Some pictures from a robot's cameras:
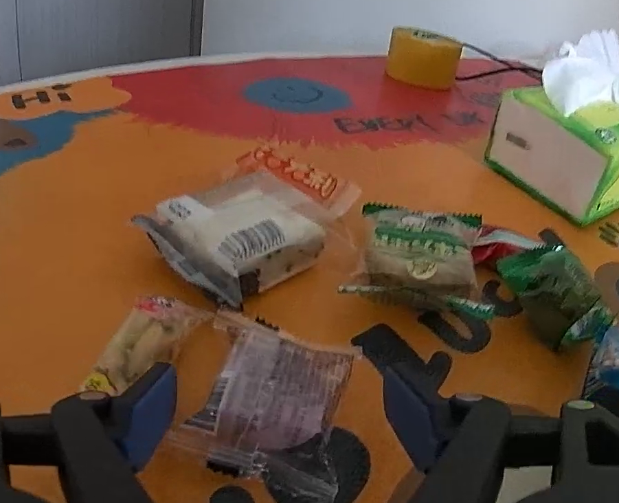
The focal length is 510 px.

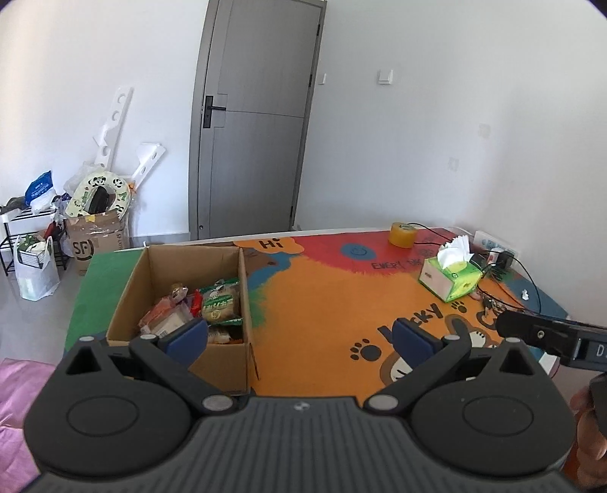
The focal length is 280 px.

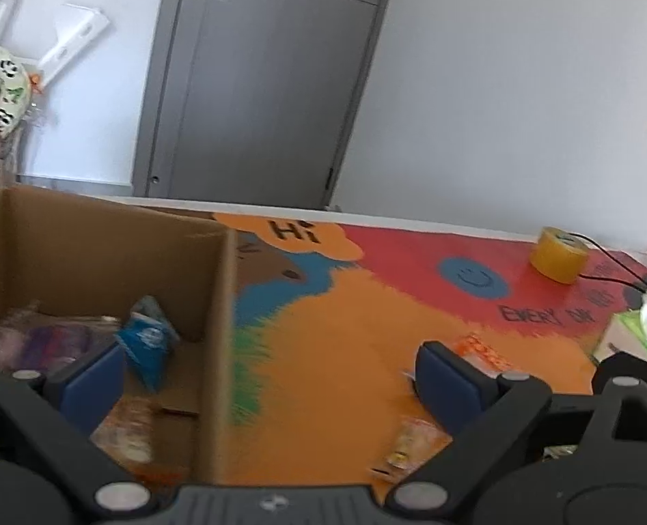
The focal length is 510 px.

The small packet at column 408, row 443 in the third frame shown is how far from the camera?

31.7 cm.

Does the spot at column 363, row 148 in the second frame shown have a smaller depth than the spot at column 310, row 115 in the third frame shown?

Yep.

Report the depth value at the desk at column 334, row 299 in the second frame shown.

52.3 cm.

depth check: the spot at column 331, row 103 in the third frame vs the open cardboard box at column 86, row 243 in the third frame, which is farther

The spot at column 331, row 103 in the third frame.

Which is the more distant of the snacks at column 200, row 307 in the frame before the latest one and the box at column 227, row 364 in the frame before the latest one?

The snacks.

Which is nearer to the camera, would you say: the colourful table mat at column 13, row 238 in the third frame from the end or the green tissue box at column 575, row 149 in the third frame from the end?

The colourful table mat.

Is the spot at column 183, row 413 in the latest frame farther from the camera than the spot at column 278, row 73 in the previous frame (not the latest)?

Nope.

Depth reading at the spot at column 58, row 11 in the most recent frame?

145.2 cm.

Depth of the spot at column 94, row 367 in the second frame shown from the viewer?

7.1 cm.

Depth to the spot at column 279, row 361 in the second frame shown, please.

37.2 cm.

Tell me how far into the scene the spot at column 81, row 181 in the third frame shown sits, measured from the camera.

183.9 cm.

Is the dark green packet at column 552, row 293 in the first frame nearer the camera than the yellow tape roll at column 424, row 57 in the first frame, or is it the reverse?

The dark green packet.

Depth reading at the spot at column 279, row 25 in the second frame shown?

155.1 cm.

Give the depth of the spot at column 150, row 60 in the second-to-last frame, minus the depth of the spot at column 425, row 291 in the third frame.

78.2 cm.

